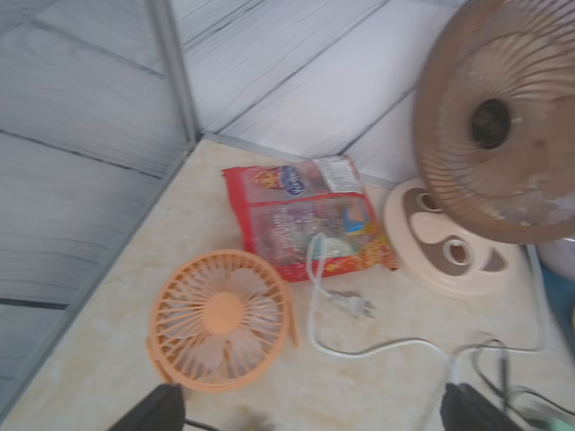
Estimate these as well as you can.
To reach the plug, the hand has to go right.
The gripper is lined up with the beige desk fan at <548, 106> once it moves 24.6 cm to the right and 5.5 cm up.
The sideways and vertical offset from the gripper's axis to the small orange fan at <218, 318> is 7.5 cm to the left and 11.1 cm down.
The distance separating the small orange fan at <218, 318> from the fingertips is 19.1 cm.
